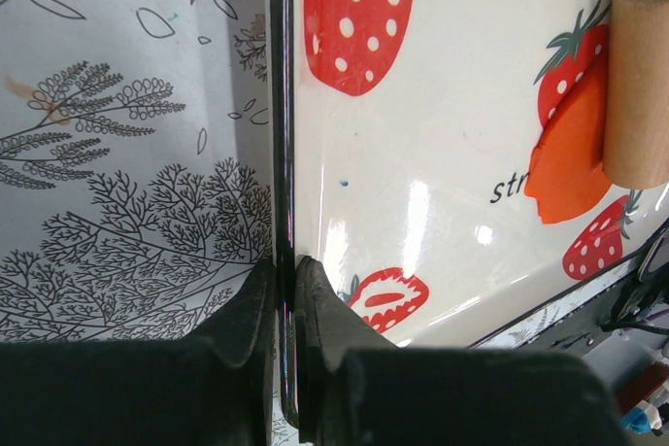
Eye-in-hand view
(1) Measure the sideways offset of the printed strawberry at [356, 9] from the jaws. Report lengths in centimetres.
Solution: 1.9 centimetres to the right
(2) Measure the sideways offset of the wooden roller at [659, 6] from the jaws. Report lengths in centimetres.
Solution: 13.9 centimetres to the right
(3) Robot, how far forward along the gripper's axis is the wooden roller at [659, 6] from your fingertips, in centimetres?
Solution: About 8.0 centimetres
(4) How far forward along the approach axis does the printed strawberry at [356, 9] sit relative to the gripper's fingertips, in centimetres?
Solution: About 3.9 centimetres
